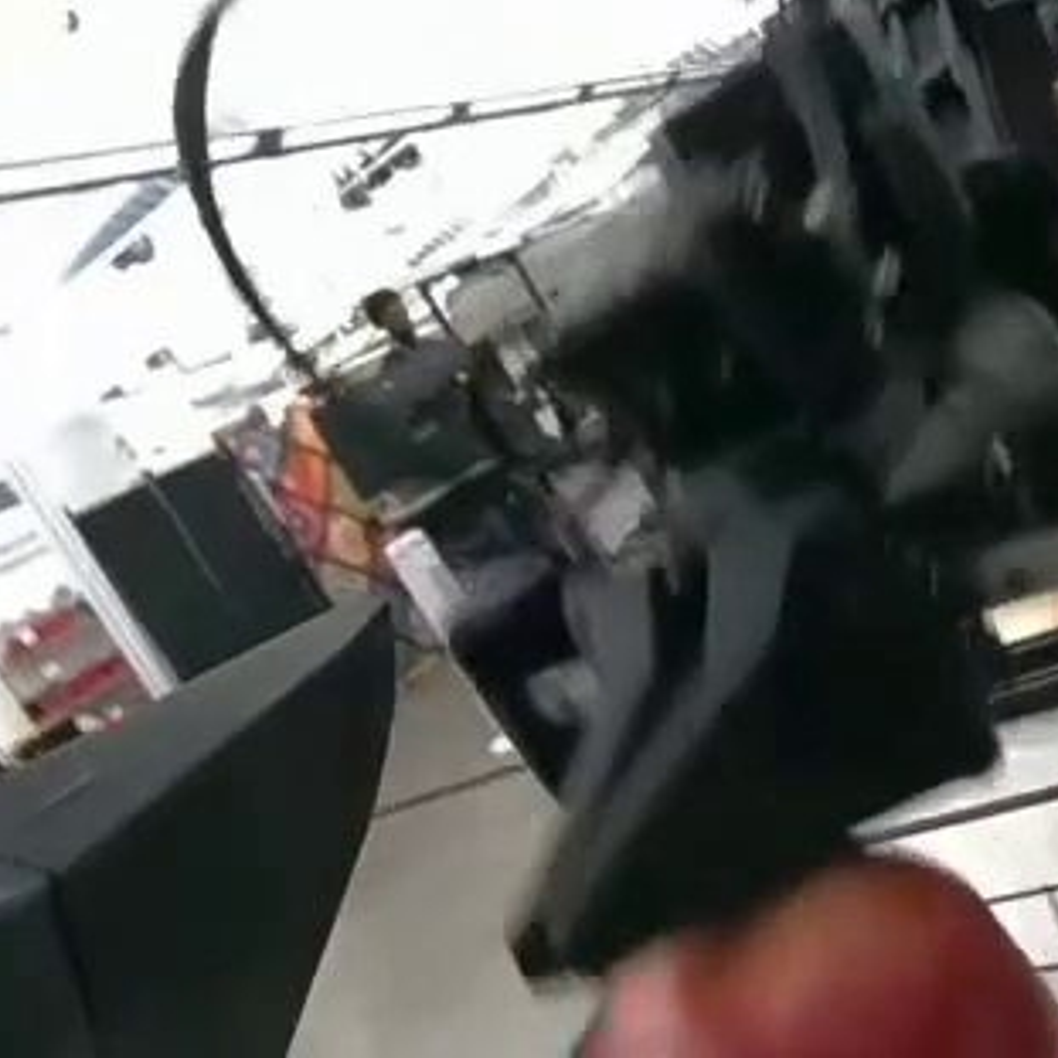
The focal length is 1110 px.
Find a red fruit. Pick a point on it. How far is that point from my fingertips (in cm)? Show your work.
Where the fingertips would meet: pixel (778, 648), depth ≈ 11.0 cm
Red fruit: pixel (875, 971), depth ≈ 16.8 cm
Ahead = object depth − fingertip depth = 16.8 − 11.0 = 5.8 cm
Right of the fingertips ≈ 2.0 cm
Down from the fingertips ≈ 6.0 cm
Distance = √(ahead² + right² + down²) = √(5.8² + 2.0² + 6.0²) = 8.6 cm
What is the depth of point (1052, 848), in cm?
54.8
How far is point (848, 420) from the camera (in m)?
0.204
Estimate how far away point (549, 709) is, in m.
0.264
